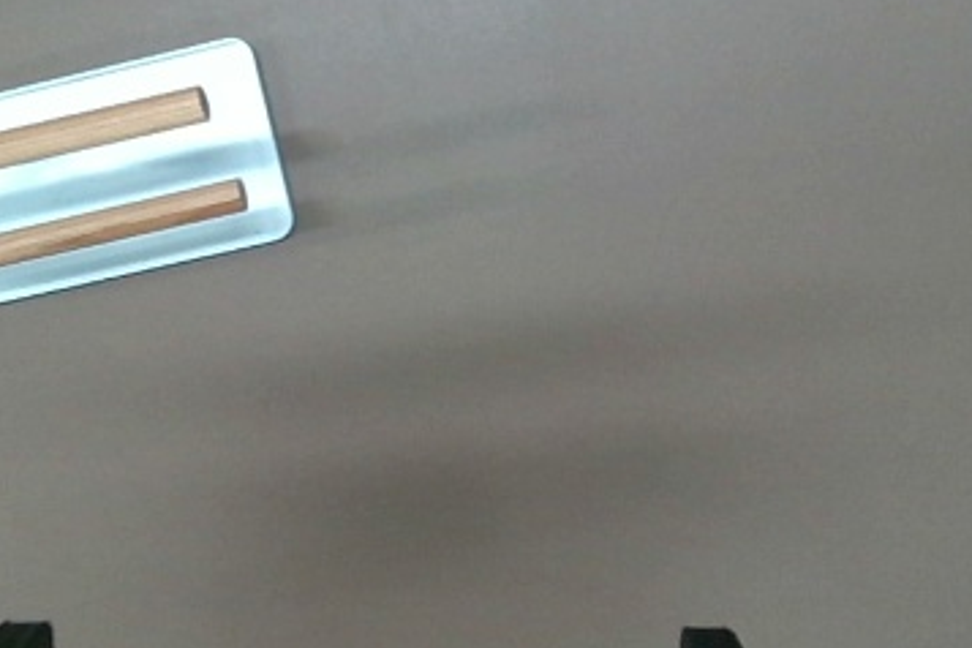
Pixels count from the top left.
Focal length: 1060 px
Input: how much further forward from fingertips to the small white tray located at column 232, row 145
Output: 0.391 m.
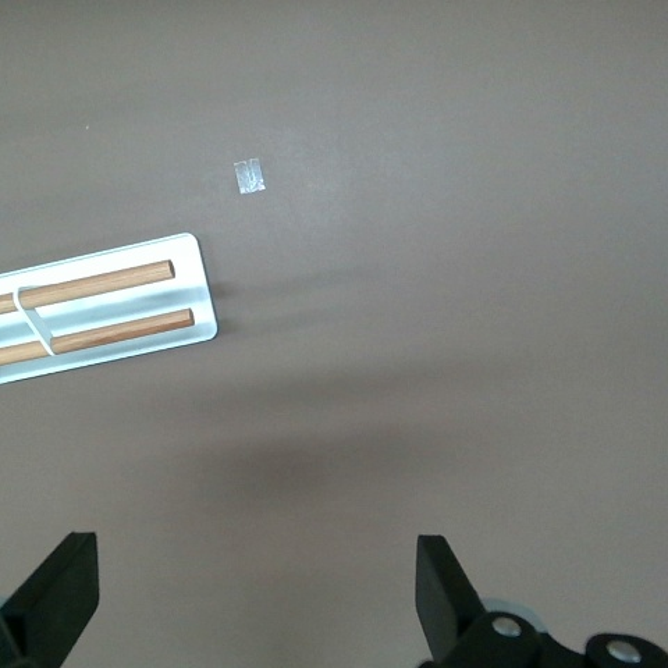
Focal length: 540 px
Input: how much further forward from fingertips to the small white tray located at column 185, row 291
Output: 0.375 m.
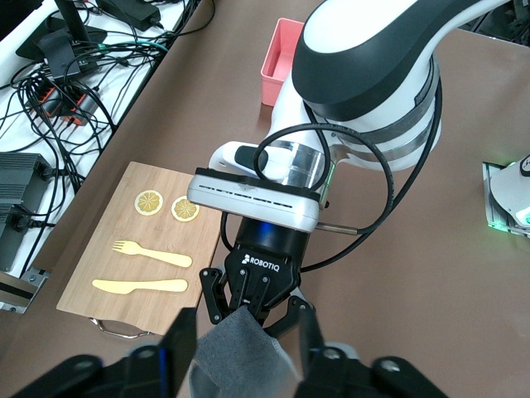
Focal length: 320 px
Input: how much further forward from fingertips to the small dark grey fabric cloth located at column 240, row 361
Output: 0.089 m.
